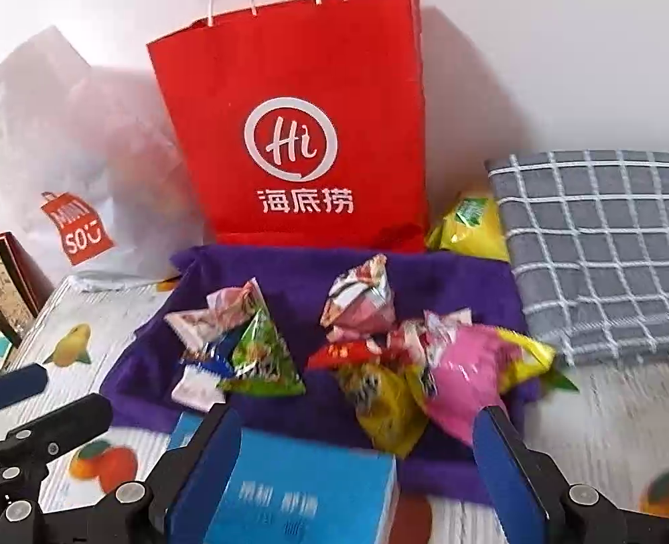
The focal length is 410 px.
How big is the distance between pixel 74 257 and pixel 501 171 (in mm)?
493

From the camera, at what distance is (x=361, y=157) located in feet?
1.13

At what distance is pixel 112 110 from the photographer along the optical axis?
14.06 inches

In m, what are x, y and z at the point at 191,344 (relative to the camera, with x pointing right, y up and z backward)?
(-0.109, -0.053, -0.295)

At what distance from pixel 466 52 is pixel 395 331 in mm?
292

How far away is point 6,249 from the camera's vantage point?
0.65m

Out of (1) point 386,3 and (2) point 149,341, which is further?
(2) point 149,341

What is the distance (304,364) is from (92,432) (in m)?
0.22

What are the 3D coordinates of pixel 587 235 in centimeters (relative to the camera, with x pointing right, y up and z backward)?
(24.7, 4.0, -35.0)

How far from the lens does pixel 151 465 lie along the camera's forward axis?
29.7 cm

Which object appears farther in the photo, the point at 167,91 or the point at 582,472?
the point at 167,91

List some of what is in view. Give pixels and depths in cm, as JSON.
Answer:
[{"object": "blue flat pack", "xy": [296, 519], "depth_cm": 20.3}, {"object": "red paper bag", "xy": [296, 151], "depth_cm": 35.0}]

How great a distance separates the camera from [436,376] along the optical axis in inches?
10.24

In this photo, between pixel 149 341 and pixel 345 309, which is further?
pixel 149 341

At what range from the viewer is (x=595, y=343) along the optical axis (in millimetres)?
287

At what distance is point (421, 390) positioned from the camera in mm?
275

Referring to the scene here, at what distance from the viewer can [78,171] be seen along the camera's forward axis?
343mm

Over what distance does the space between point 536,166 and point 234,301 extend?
1.083 ft
